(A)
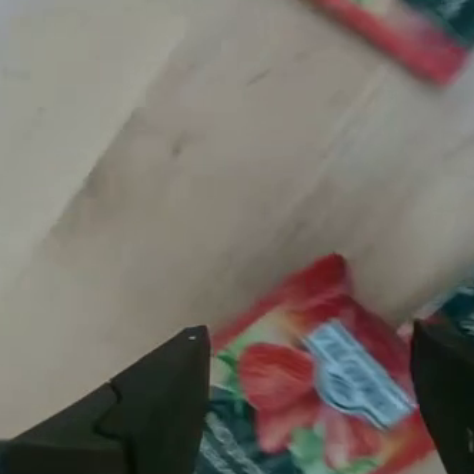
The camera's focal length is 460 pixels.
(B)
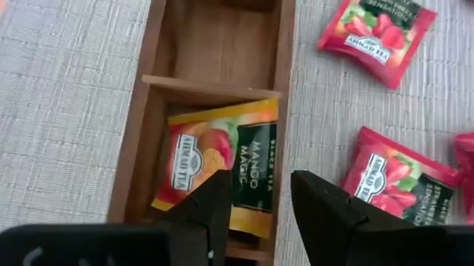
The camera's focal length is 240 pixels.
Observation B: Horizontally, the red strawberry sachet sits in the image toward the right.
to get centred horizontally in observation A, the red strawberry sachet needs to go left.
